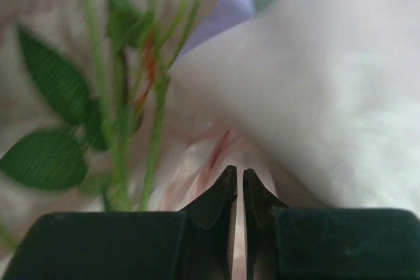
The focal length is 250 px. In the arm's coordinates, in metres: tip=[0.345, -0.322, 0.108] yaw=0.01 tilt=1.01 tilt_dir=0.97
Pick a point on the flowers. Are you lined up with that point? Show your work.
Flowers: at (115, 146)
Spot straight below the gripper: (190, 159)
Error right in the image ≈ -0.048 m
Error up in the image ≈ 0.012 m
Image right, in the arm's axes = (cos(yaw), sin(yaw)) = (cos(0.01), sin(0.01)) = (1.000, 0.010)
Image up, in the arm's axes = (-sin(yaw), cos(yaw)) = (-0.010, 1.000)
Move = error right × image right + error up × image up = -0.048 × (1.000, 0.010) + 0.012 × (-0.010, 1.000) = (-0.048, 0.012) m
Goal = tip + move = (0.345, -0.322) + (-0.048, 0.012) = (0.297, -0.310) m
Length of the move = √((-0.048)² + 0.012²) = 0.049 m
Lined up (within 0.02 m)? 0.049 ≥ 0.02, so no
